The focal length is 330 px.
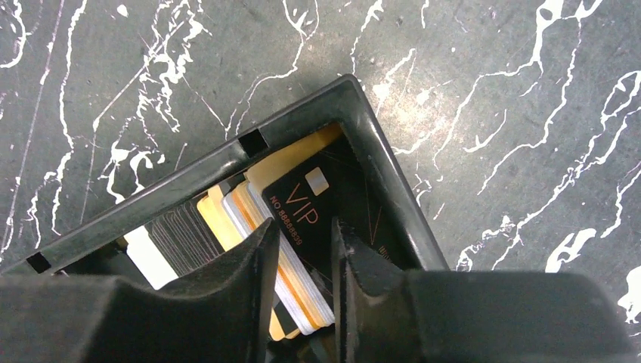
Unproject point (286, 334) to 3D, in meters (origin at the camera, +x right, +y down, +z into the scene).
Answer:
(-0.017, 0.075, 0.164)

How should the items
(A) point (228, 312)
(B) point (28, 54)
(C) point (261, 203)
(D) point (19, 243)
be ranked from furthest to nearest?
(D) point (19, 243), (B) point (28, 54), (C) point (261, 203), (A) point (228, 312)

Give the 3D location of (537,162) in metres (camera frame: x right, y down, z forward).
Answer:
(0.115, -0.012, 0.172)

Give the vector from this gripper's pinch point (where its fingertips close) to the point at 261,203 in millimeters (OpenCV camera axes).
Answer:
(-19, -9, -2)

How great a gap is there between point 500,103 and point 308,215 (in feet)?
0.368

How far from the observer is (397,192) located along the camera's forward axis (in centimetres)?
10.3

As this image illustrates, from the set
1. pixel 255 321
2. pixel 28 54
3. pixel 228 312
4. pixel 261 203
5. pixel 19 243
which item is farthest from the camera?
pixel 19 243

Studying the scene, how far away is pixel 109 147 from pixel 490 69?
20.6cm

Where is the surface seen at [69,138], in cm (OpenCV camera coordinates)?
(-14.1, -2.6, 18.1)

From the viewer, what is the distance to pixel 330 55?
16.2cm

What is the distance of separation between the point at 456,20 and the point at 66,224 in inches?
9.69

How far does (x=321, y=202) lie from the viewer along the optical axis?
0.472 ft

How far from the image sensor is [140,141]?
180 mm

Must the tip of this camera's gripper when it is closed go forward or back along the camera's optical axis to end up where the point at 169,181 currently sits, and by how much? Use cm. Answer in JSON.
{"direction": "back", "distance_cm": 4.6}

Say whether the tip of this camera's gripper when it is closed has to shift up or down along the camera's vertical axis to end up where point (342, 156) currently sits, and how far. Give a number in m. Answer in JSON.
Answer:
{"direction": "up", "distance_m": 0.029}

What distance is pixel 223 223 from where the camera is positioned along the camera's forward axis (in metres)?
0.151

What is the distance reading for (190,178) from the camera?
0.103m

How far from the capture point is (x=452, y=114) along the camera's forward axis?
16.8 cm

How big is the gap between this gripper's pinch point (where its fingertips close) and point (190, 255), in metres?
0.062

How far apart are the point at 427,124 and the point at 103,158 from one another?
7.08 inches

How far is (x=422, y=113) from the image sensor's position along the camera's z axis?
16.8 centimetres

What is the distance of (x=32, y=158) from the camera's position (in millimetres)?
186

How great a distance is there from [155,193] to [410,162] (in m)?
0.125

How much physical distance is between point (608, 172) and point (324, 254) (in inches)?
6.17

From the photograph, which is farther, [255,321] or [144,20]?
[144,20]

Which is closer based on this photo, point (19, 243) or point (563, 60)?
point (563, 60)

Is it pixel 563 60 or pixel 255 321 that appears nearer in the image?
pixel 255 321
